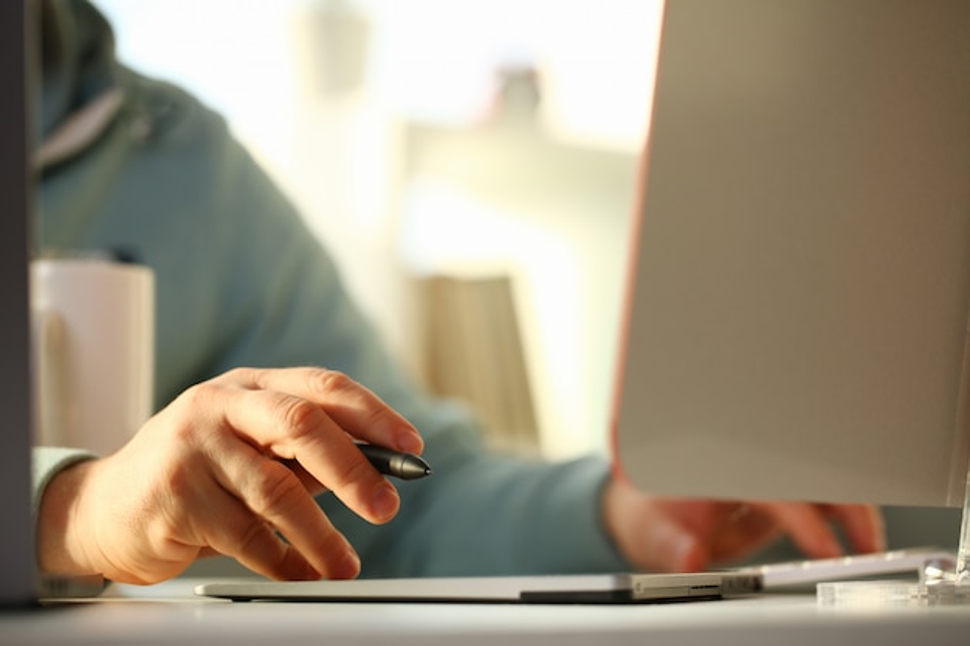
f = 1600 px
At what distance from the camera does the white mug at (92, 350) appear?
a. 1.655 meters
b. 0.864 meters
b
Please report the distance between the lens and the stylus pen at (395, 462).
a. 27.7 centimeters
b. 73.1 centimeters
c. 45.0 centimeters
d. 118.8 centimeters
b
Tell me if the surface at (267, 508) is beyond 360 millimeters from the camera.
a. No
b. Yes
b
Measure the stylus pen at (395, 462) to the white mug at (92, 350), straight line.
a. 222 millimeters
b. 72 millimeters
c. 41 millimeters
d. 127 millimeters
a
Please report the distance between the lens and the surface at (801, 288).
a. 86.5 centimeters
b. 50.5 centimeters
a
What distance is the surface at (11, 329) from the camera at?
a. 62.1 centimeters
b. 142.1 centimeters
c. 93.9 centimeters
a
